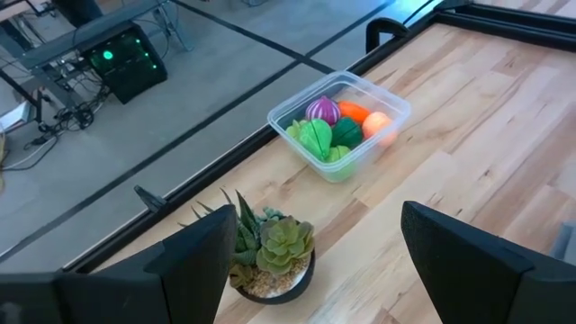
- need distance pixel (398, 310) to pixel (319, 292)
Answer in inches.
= 3.5
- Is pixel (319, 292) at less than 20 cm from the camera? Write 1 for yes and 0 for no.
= 0
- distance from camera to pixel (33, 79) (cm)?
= 268.3
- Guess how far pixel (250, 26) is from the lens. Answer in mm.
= 2961
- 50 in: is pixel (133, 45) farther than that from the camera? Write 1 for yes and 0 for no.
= 1
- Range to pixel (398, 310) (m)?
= 0.319
